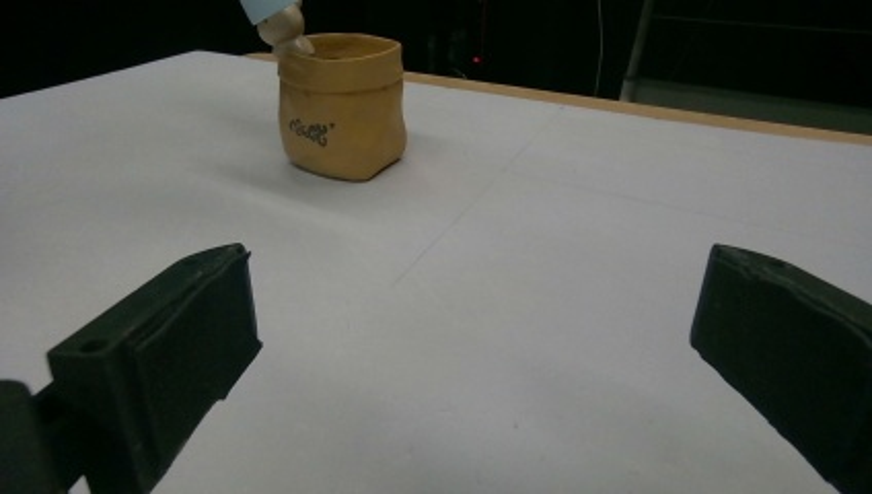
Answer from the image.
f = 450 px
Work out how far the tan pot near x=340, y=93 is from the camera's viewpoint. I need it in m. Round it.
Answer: About 0.26 metres
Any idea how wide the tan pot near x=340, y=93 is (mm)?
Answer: About 76 millimetres
